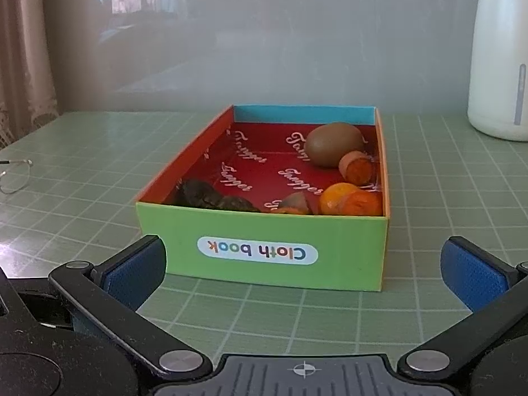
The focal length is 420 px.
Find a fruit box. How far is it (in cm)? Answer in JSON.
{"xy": [250, 152], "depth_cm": 49.4}
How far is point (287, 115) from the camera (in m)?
0.479
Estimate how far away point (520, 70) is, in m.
0.469
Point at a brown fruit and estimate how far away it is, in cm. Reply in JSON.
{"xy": [328, 142], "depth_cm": 43.4}
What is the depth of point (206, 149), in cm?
40.6
